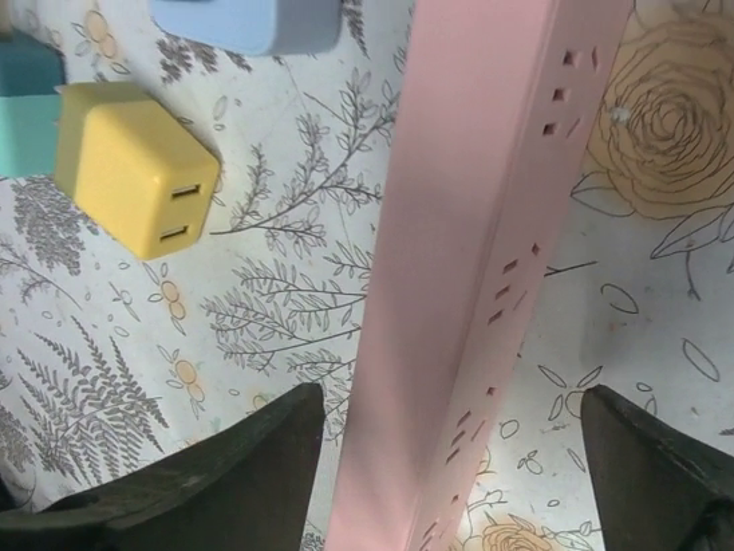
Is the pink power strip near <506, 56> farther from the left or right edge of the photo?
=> Left.
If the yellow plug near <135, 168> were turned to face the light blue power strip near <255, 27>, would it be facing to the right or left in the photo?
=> Right.
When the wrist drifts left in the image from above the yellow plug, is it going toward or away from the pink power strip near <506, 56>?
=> Away from.
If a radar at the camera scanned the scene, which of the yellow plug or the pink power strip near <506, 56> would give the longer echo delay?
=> The yellow plug.
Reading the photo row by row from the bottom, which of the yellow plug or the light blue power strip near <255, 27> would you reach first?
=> The yellow plug.
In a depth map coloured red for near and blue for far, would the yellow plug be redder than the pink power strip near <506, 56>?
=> No.
